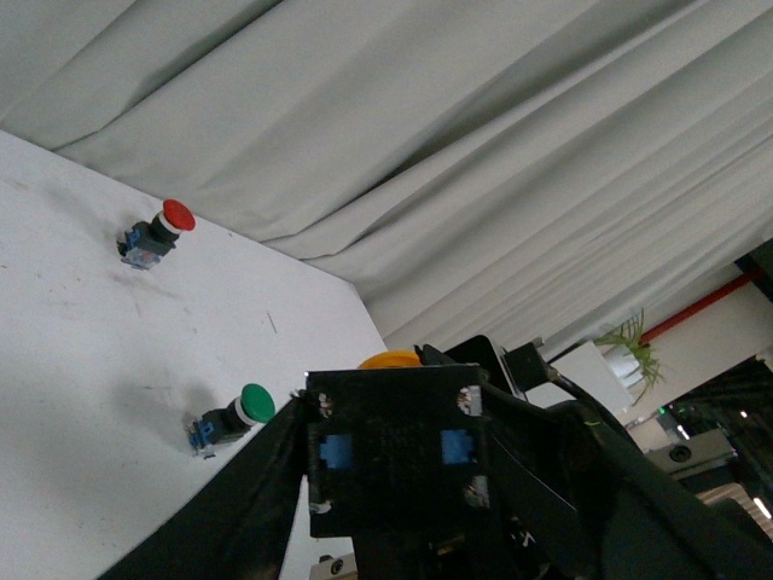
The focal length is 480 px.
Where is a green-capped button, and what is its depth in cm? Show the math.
Position in the image: (234, 415)
Edge pixels: (191, 448), (269, 394)
Size in the image = sqrt((269 - 191)^2 + (448 - 394)^2) = 95 px
Actual size: about 8.2 cm
Depth = focal length * actual size / size in the image = 480 * 8.2 / 95 = 41.4 cm
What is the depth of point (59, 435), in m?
0.33
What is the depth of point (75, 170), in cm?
50.2
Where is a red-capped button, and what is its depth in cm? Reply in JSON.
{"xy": [157, 233], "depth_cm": 48.3}
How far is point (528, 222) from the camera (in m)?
0.94
